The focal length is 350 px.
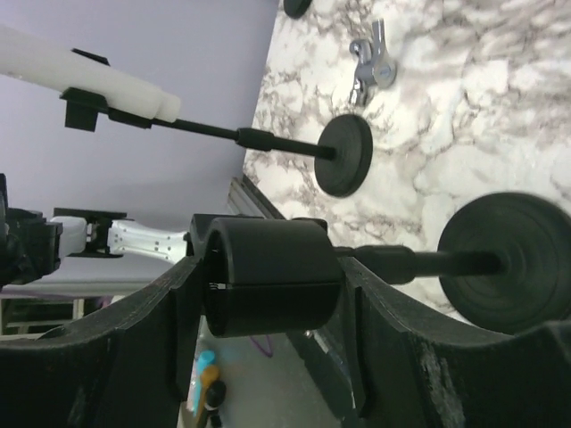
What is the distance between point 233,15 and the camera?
2.355 ft

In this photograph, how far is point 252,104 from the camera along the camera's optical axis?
0.81 meters

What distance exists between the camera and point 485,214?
273mm

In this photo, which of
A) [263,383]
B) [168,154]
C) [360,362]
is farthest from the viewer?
[168,154]

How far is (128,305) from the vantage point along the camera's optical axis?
0.09m

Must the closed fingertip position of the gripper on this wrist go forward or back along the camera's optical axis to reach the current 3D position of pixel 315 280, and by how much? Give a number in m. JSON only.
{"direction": "back", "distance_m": 0.030}

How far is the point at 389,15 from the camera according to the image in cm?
40.7

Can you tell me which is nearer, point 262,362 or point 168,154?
point 262,362

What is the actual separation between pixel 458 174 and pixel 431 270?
133 millimetres

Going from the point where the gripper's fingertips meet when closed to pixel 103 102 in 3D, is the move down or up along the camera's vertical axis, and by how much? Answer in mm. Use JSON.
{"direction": "up", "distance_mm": 114}

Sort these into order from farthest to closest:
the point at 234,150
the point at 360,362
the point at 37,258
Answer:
the point at 234,150, the point at 37,258, the point at 360,362

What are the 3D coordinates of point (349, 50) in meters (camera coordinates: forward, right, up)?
(0.439, 0.078, 0.209)

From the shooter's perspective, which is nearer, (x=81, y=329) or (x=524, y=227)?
(x=81, y=329)

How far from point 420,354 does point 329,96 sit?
19.50 inches

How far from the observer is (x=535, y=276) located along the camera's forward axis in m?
0.24

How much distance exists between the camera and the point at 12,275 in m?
0.38

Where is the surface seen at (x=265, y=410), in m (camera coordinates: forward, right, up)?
(0.615, -0.040, -0.344)

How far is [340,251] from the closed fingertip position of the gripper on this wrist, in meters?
0.06

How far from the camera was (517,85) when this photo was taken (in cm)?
27.0

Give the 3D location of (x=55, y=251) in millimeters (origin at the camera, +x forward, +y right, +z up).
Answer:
(455, -305, -46)

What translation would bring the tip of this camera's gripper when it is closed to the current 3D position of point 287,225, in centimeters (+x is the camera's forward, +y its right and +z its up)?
(-1.8, 0.6, 1.6)

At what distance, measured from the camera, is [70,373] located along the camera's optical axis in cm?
5.2

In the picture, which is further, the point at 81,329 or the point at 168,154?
the point at 168,154

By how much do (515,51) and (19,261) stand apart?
1.703ft

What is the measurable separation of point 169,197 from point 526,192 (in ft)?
2.39

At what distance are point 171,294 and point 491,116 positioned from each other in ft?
0.97

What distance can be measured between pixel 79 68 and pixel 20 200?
0.58m
